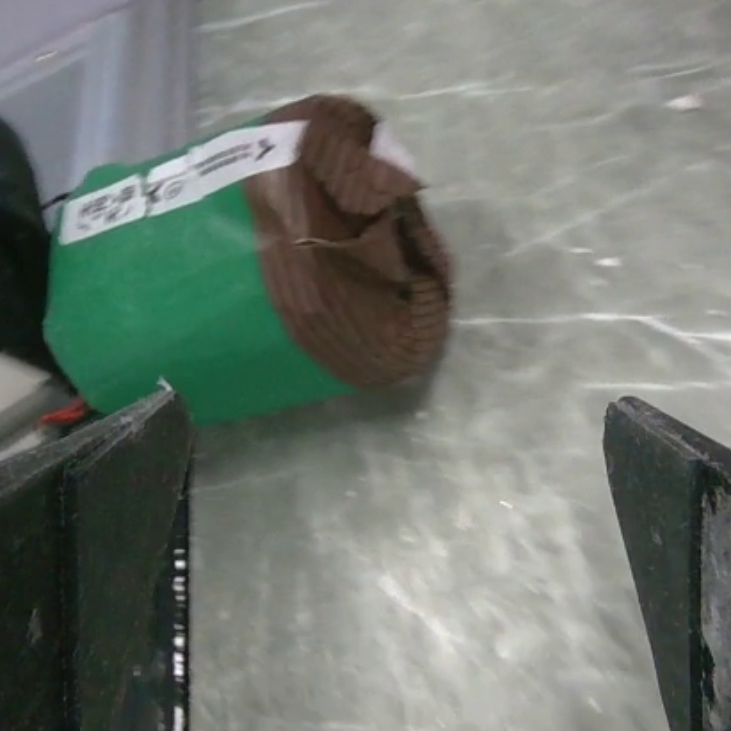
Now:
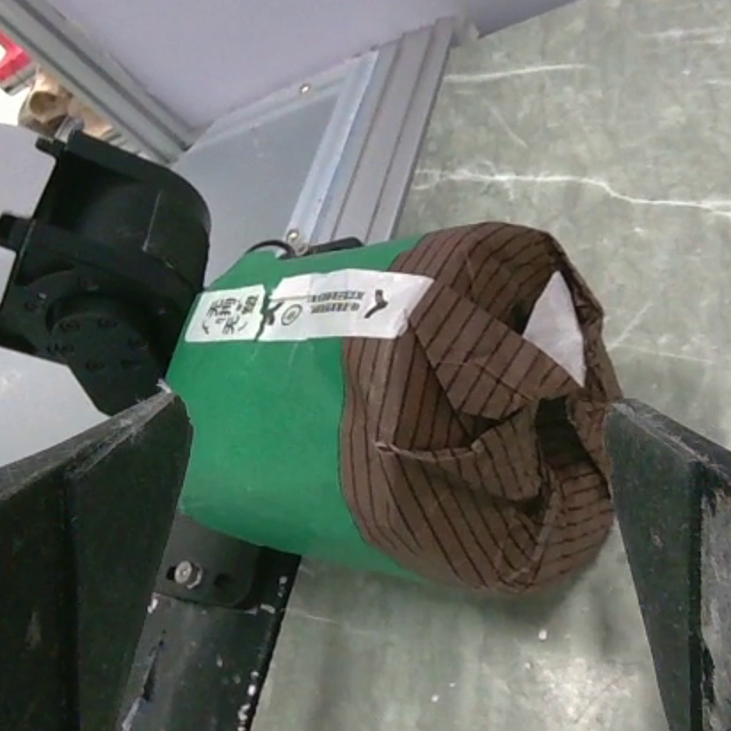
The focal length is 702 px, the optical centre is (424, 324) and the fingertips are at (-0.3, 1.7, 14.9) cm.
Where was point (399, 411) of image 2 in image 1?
[307, 216]
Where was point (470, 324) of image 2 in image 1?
[339, 150]
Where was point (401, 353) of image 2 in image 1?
[298, 175]
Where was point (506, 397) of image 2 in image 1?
[375, 198]
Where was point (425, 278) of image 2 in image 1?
[300, 121]
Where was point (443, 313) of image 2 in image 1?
[318, 144]
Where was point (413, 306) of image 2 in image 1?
[299, 140]
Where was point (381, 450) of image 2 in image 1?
[302, 246]
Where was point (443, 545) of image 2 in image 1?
[354, 320]
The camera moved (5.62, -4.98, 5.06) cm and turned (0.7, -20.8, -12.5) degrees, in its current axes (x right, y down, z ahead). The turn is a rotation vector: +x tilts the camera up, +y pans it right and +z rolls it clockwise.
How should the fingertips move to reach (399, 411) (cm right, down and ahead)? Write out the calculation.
In image 1: (307, 216)
Lens distortion: small
With the camera's turn undone = (307, 216) rotated by (-0.7, 20.8, 12.5) degrees = (588, 229)
Parallax in x = 588 - 399 = 189 px
Pixels from centre = 588 - 424 = 164 px
Depth = (focal length * move right - pixels from centre * move ahead) / parallax = (702 * 5.62 - 164 * 5.06) / 189 = (3945.24 - 829.84) / 189 = 3115.4 / 189 = 16.5 cm
Right of the camera = (x - centre x) * depth / focal length = (399 - 424) * 16.5 / 702 = -0.6 cm
Down from the camera = (y - centre y) * depth / focal length = (411 - 324) * 16.5 / 702 = 2.0 cm
From the fingertips = (right, down, depth) - fingertips = (-0.6, 2.0, 16.5) - (-0.3, 1.7, 14.9) = (-0.3, 0.3, 1.6) cm
Between the fingers? maybe
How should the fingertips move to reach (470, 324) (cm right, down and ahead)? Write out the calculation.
In image 1: (339, 150)
Lens distortion: small
With the camera's turn undone = (339, 150) rotated by (-0.7, 20.8, 12.5) degrees = (636, 167)
Parallax in x = 636 - 470 = 166 px
Pixels from centre = 636 - 424 = 212 px
Depth = (focal length * move right - pixels from centre * move ahead) / parallax = (702 * 5.62 - 212 * 5.06) / 166 = (3945.24 - 1072.72) / 166 = 2872.52 / 166 = 17.3 cm
Right of the camera = (x - centre x) * depth / focal length = (470 - 424) * 17.3 / 702 = 1.1 cm
Down from the camera = (y - centre y) * depth / focal length = (324 - 324) * 17.3 / 702 = 0.0 cm
From the fingertips = (right, down, depth) - fingertips = (1.1, 0.0, 17.3) - (-0.3, 1.7, 14.9) = (1.4, -1.7, 2.4) cm
Between the fingers? no
